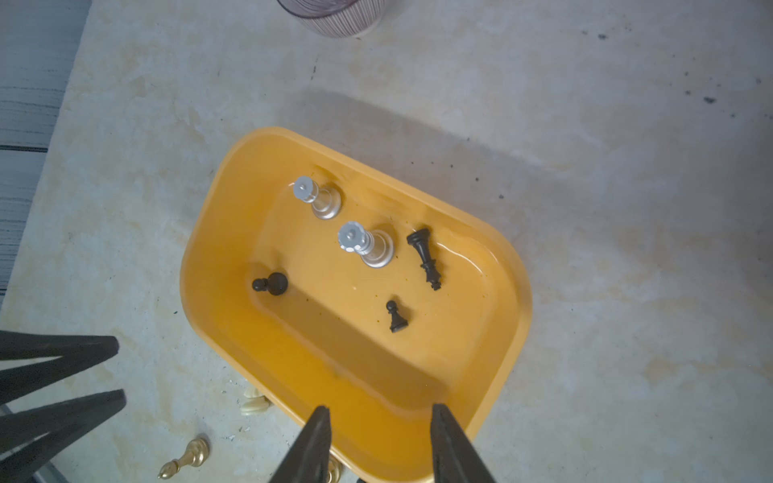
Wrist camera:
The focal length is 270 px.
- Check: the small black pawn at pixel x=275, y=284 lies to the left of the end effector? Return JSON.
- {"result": true}
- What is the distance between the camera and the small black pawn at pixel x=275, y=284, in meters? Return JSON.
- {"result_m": 0.254}
